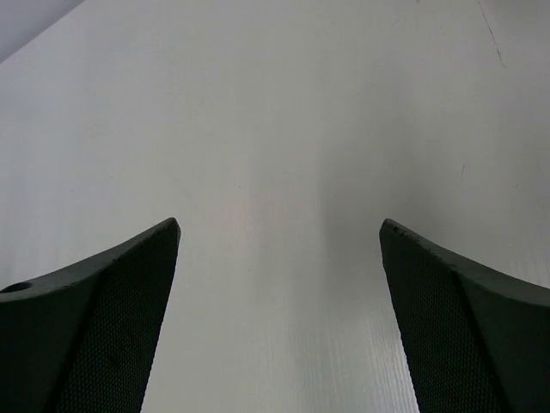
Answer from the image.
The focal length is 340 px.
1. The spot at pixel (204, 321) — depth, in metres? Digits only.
0.323
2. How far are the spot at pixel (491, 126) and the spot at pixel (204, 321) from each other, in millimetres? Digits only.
295
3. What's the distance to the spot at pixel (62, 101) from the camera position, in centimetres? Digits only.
57.1
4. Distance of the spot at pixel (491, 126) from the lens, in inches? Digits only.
9.7
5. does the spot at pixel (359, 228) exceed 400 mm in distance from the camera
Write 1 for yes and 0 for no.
0
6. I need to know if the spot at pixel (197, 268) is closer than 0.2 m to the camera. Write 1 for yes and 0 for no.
0
